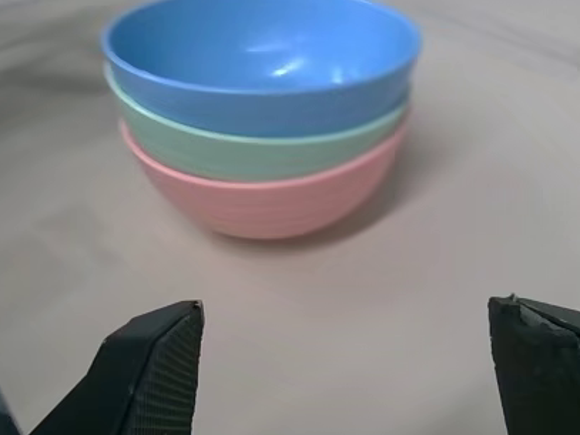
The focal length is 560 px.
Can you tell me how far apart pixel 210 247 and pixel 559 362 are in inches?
8.14

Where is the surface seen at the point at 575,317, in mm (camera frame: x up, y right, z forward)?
(-15, 42, 80)

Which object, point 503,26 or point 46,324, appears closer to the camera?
point 46,324

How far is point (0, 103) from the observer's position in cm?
37.9

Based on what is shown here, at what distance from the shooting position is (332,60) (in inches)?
11.55

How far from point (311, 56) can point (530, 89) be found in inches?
6.13

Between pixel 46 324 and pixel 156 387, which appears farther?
pixel 46 324

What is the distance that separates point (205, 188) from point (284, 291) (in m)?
0.056

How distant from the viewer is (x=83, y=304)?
24.5 centimetres

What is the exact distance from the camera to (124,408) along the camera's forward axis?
0.205 ft

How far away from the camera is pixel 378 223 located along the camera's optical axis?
27.1cm

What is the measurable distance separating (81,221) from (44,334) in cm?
6.9

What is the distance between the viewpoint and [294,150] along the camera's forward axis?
0.209 m

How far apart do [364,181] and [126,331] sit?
16.7 cm

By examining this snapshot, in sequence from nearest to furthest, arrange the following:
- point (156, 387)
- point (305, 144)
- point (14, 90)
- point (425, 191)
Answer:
point (156, 387), point (305, 144), point (425, 191), point (14, 90)

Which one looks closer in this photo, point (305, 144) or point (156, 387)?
point (156, 387)

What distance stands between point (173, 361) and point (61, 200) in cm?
24.3

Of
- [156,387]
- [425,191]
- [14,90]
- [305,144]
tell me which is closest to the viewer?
[156,387]

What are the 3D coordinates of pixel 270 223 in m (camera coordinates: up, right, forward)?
(-0.003, -0.008, 0.235)

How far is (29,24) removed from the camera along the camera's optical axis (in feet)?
1.546

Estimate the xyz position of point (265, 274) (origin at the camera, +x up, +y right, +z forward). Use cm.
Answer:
(-2.6, -1.1, 25.1)

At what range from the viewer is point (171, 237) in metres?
0.272

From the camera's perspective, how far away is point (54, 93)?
0.385 meters
